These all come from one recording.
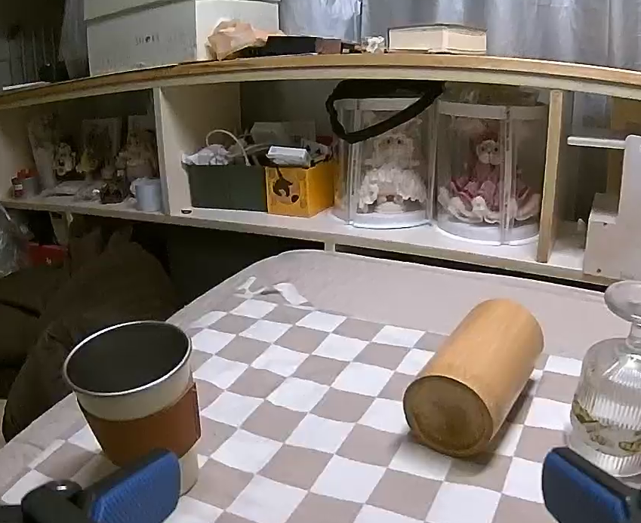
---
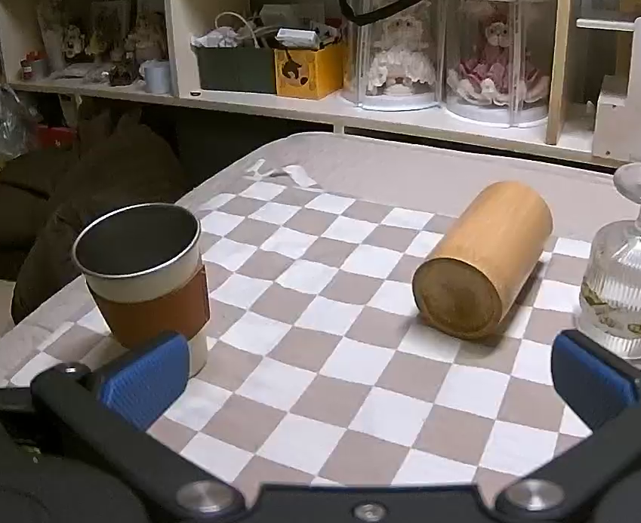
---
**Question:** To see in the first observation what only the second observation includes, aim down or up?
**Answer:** down

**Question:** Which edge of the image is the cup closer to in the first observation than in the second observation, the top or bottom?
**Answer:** bottom

